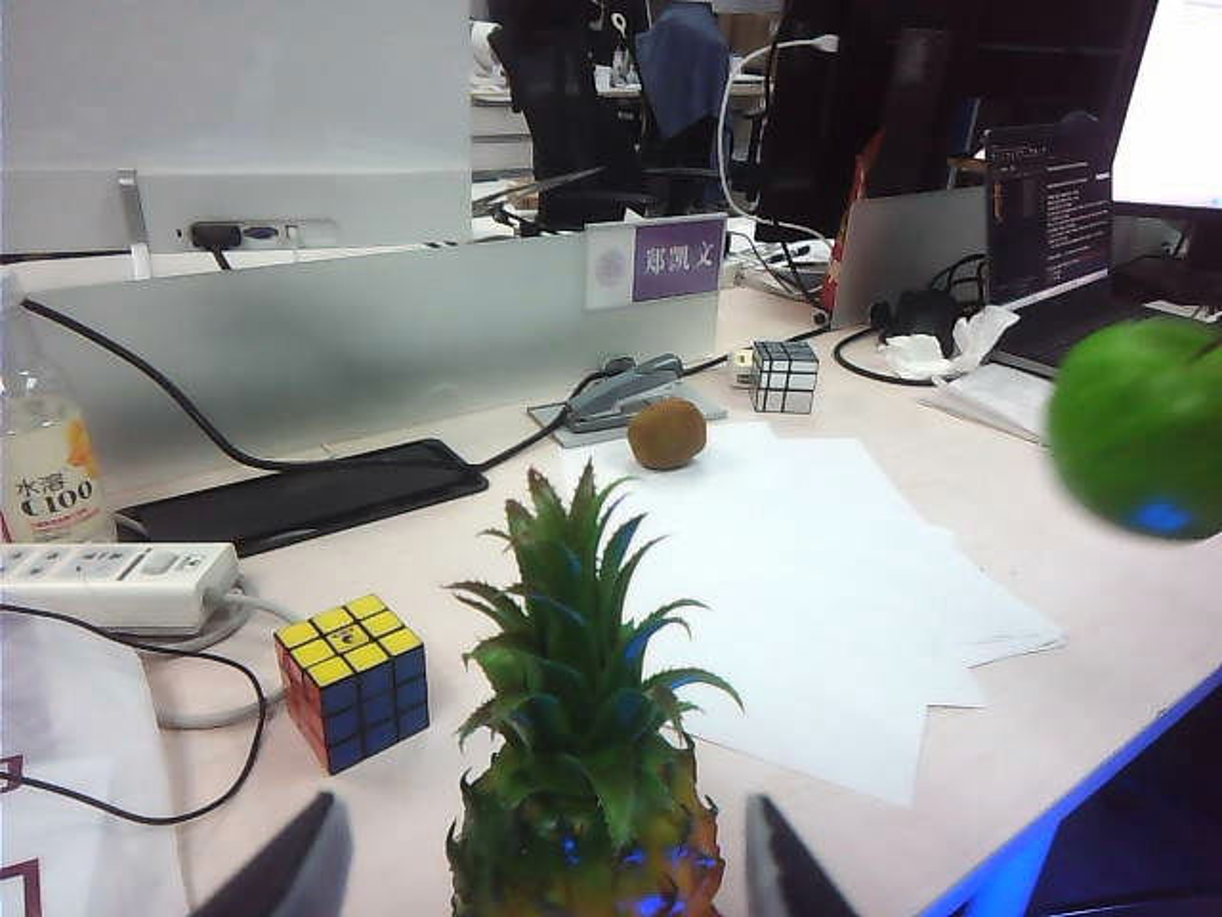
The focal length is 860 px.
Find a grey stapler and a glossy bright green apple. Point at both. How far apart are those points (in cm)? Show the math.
Grey stapler: pixel (621, 396), depth ≈ 82.8 cm
Glossy bright green apple: pixel (1135, 411), depth ≈ 29.6 cm
Offset in the image plane ≈ 18.4 cm
Depth offset = 82.8 − 29.6 = 53.2 cm
Straight-line distance = √(offset in the image plane² + depth offset²) = √(18.4² + 53.2²) = 56.3 cm
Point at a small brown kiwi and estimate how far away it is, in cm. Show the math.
Pixel: (669, 430)
Opposite edges: (633, 452), (703, 417)
Size in the image = √((703 − 633)² + (452 − 417)²) = 78 px
Actual size ≈ 6.8 cm
Distance = focal length × actual size ÷ size in the image = 860 × 6.8 ÷ 78 = 75.0 cm
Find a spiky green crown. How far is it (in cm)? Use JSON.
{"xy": [579, 715], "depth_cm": 27.8}
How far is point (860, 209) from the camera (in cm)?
109.2
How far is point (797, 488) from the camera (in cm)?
74.3
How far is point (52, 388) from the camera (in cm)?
55.6
